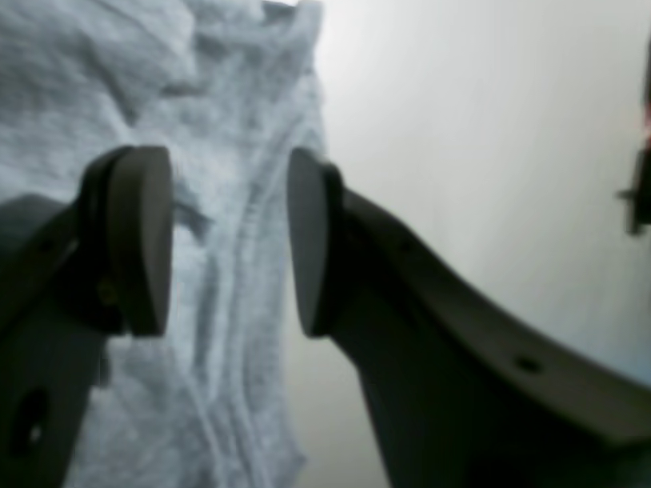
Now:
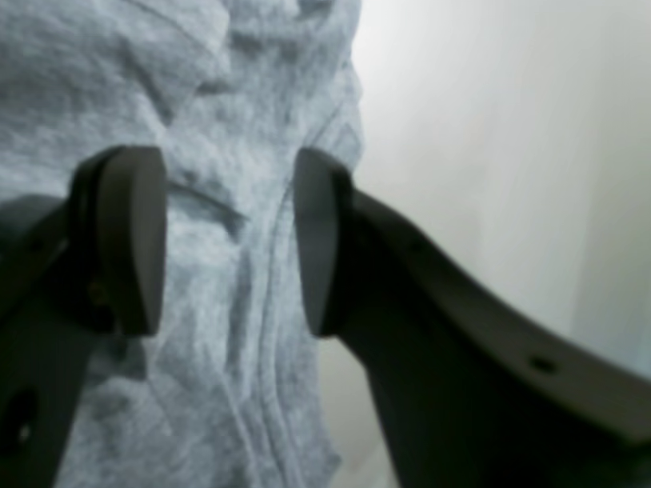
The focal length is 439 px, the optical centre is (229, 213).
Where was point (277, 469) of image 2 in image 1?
[243, 470]
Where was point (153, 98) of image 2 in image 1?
[116, 99]
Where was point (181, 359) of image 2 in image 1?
[147, 362]
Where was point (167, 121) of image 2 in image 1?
[131, 122]
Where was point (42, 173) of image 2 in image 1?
[3, 172]
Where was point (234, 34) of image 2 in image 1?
[199, 37]
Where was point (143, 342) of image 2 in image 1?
[108, 345]
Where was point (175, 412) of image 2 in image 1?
[140, 416]
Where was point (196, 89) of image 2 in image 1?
[160, 90]
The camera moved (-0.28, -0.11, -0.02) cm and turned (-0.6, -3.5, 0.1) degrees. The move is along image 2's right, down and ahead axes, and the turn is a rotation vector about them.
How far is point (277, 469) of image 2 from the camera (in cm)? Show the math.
Same point in image 1: (243, 470)
Lens distortion: small
Without the rotation = (243, 470) rotated by (0.6, 3.5, -0.1) degrees = (270, 465)
Disparity in x = 270 - 277 = -7 px, too small to triangulate
Estimated depth ≈ 17.0 cm
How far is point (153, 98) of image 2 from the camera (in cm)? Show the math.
Same point in image 1: (116, 99)
Lens distortion: small
Without the rotation = (116, 99) rotated by (0.6, 3.5, -0.1) degrees = (144, 96)
Disparity in x = 144 - 153 = -9 px, too small to triangulate
Estimated depth ≈ 13.8 cm
